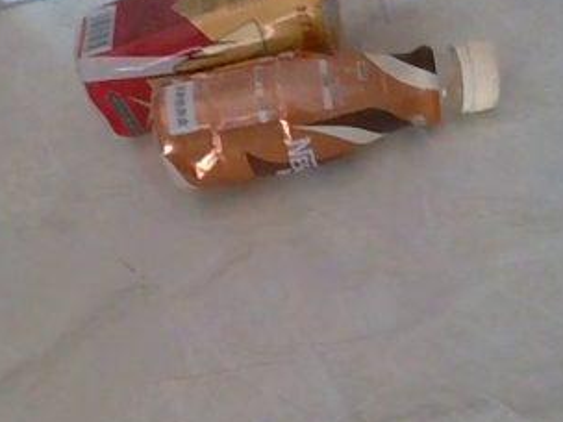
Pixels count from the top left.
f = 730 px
### Could you check which is nearer to the camera, the point at (236, 415) or the point at (47, 343)? Tell me briefly.
The point at (236, 415) is in front.

### distance camera the point at (84, 397)
Tell me briefly.
It's roughly 0.351 m from the lens.

### how far away is the red label located at (219, 24) from the camera in this shot
Tell me briefly.
Estimated at 0.385 m.

### Depth ordering question: the point at (121, 145) in front of the amber bottle located at (302, 113) relative to the camera?
no

### Camera-to-point at (36, 300) range? Tell me briefly.
The depth is 0.398 m.

